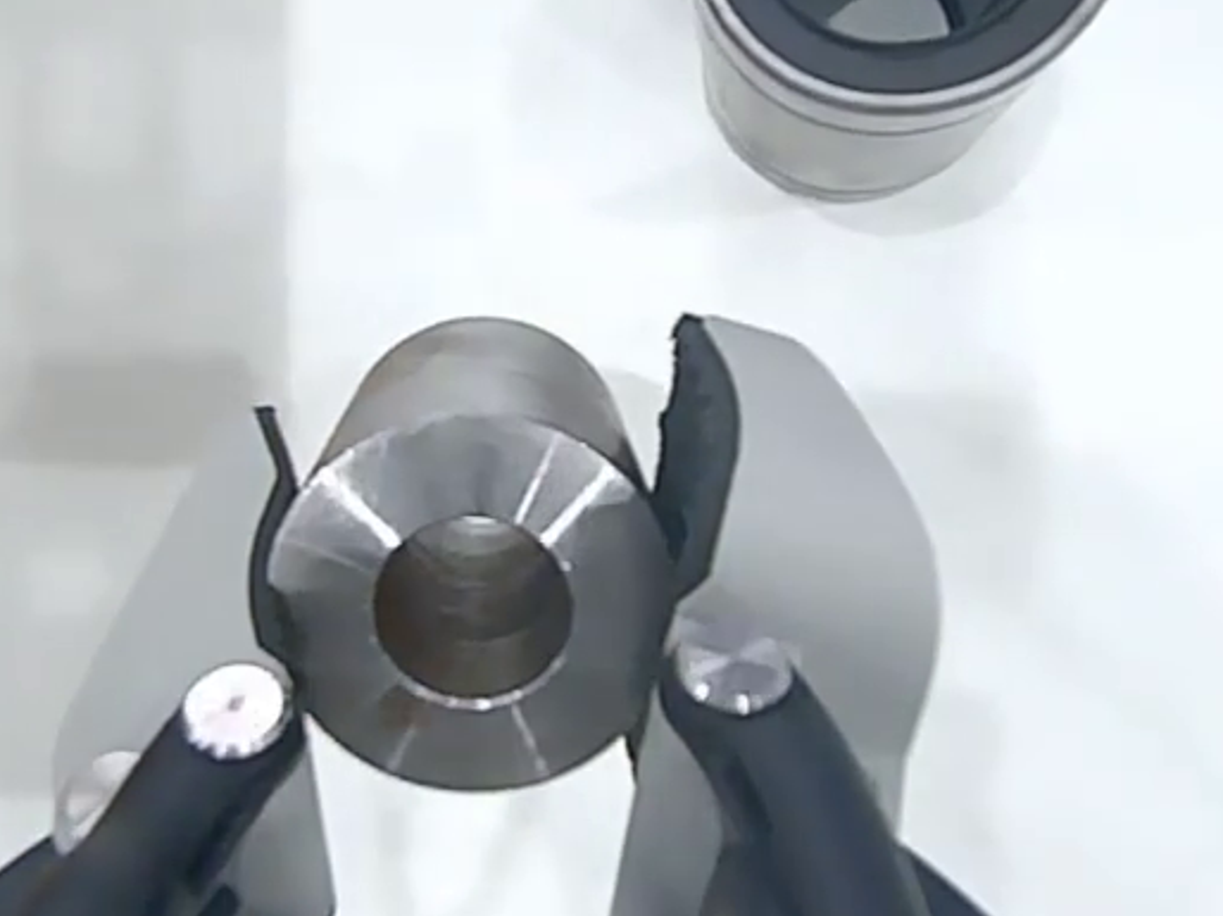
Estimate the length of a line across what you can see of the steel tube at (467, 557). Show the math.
Real size: about 3.3 cm
Edge pixels: (288, 609), (647, 507)
Apparent size = sqrt((647 - 288)^2 + (609 - 507)^2) = 373 px
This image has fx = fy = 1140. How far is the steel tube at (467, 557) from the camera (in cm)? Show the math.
Distance = focal length * real size / apparent size = 1140 * 3.3 / 373 = 10.1 cm
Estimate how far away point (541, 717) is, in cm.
10.4
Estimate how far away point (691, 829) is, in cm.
8.7
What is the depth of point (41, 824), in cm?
24.4
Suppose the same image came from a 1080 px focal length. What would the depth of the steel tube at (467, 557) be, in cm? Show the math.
Distance = focal length * real size / apparent size = 1080 * 3.3 / 373 = 9.6 cm
